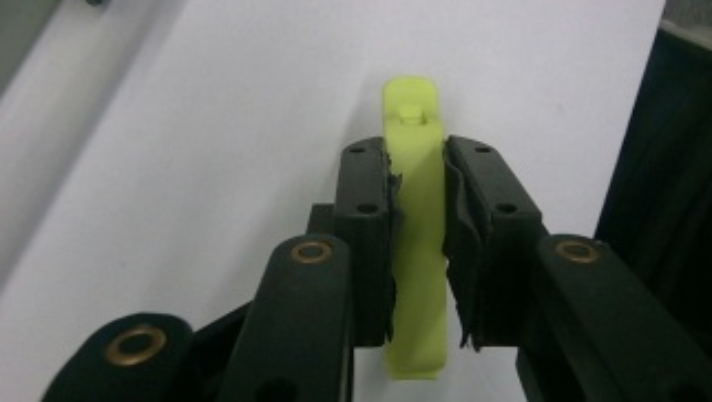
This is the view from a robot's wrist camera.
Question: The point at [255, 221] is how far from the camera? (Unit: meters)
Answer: Roughly 0.123 m.

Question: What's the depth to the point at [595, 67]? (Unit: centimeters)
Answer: The depth is 14.1 cm.

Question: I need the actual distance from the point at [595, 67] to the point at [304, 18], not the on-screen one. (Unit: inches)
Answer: 3.5 in or so.

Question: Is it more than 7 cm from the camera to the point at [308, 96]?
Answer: Yes.

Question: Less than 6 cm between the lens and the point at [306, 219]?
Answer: No.

